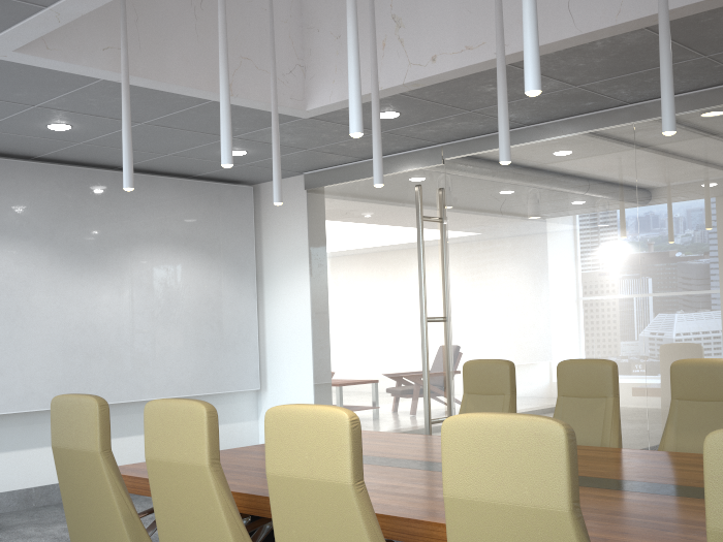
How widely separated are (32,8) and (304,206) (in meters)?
5.89

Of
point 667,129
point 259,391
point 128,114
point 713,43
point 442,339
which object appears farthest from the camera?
point 259,391

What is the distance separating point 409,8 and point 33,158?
4.32 meters

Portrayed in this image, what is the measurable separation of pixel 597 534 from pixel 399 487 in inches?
49.7

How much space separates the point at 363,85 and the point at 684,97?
2.68 m

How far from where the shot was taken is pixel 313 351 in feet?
34.6

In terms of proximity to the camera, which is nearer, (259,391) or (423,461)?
(423,461)

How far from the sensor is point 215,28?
696 cm

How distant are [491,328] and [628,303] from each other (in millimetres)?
1421

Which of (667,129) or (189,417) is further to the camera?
(667,129)

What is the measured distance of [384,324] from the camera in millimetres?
9855

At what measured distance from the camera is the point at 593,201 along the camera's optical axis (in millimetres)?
8275

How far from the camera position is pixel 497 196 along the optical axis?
8947mm

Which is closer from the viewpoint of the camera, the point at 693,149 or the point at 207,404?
the point at 207,404

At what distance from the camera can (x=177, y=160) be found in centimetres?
957

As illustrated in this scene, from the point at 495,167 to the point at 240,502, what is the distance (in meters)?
5.38

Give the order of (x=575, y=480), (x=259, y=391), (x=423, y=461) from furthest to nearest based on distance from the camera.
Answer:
(x=259, y=391), (x=423, y=461), (x=575, y=480)

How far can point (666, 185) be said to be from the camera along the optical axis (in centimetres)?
784

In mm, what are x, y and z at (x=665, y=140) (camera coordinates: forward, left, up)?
(7858, -2535, 1083)

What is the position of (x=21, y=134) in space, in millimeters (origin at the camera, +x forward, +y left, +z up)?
(8036, 3026, 1214)

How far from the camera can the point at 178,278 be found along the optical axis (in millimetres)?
10200

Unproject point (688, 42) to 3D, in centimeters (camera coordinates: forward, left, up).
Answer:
(633, -218, 152)

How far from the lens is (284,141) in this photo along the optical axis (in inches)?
350
